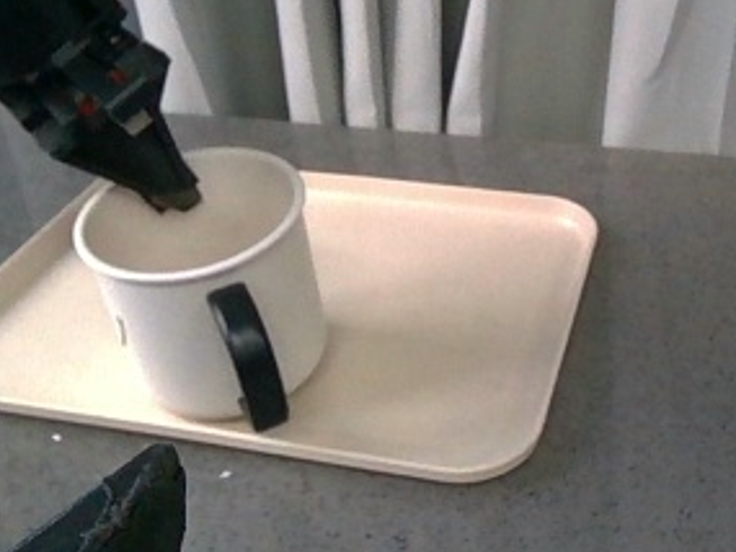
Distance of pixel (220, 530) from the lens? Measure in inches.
About 16.6 inches
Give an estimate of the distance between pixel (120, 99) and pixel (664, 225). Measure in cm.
About 32.3 centimeters
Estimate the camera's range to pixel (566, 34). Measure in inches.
About 25.5 inches
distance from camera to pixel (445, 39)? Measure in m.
About 0.669 meters
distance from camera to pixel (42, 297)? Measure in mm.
About 572 millimeters
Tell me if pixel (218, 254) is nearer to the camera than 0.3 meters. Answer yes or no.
No
